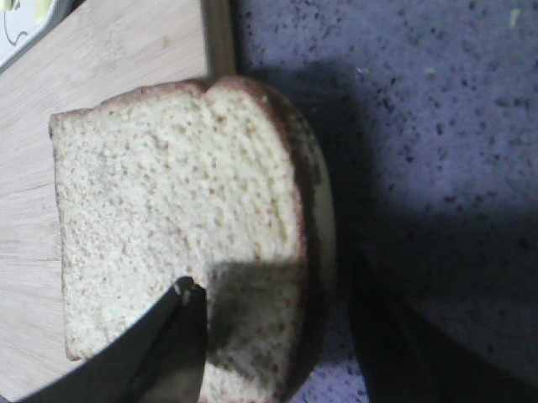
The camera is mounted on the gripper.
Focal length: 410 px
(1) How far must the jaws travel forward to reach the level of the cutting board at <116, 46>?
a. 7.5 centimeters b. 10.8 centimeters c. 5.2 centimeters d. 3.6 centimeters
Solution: b
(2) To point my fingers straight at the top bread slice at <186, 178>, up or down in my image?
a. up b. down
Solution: a
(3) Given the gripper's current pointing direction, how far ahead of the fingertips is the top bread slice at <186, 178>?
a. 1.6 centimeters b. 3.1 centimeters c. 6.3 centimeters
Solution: b
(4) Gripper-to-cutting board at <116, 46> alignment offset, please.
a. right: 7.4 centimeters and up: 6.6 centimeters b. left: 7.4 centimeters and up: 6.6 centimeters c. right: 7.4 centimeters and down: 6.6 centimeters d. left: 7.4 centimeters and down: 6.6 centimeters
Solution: b
